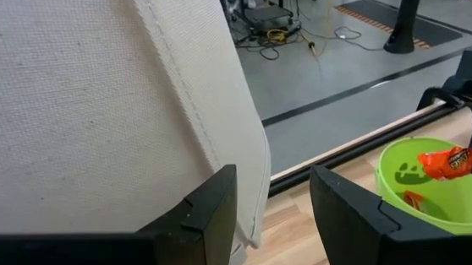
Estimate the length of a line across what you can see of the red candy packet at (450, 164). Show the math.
True size ≈ 3.3 cm
Opposite edges: (447, 149), (453, 178)
Apparent size = √((453 - 447)² + (178 - 149)²) = 30 px
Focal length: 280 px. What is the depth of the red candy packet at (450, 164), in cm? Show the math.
Depth = focal length · true size / apparent size = 280 · 3.3 / 30 = 30.8 cm
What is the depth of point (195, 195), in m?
0.077
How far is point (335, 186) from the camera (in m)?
0.085
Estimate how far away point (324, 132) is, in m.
1.821
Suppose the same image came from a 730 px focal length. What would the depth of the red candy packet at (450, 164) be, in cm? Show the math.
Depth = focal length · true size / apparent size = 730 · 3.3 / 30 = 80.3 cm
